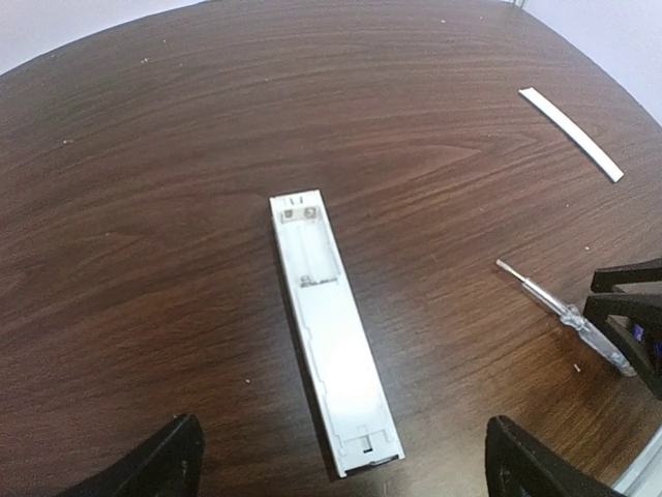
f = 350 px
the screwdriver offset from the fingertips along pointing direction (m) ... 0.104
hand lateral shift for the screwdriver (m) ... 0.154 to the right
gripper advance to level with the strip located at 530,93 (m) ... 0.326
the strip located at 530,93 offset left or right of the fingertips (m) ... 0.220 to the right
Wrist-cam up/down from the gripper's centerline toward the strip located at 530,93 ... up
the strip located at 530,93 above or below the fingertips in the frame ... above
